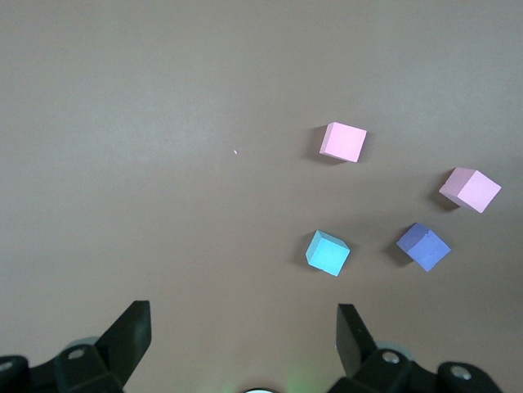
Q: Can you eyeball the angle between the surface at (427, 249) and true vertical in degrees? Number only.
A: 89
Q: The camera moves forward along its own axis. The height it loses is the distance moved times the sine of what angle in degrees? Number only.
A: 81
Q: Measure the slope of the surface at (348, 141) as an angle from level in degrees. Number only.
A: 2
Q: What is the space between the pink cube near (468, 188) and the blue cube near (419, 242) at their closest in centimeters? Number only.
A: 6.7
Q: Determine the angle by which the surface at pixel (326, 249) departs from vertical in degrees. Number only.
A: 89
